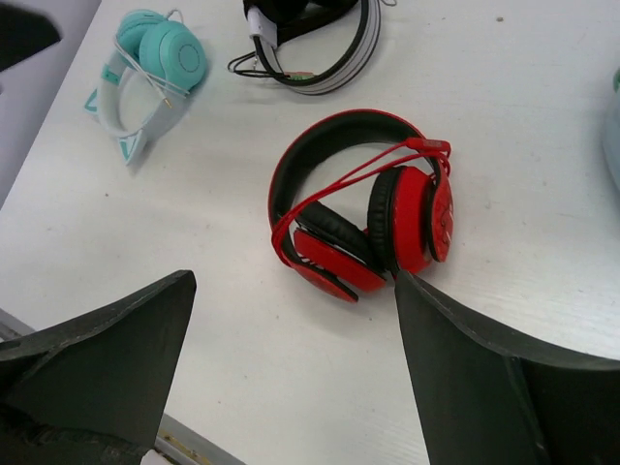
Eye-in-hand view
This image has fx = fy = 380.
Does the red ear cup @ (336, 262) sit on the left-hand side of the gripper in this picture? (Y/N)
N
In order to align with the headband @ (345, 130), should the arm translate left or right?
Right
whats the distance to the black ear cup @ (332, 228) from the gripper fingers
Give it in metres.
0.142 meters
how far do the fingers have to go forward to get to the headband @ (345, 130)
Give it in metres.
0.238 meters
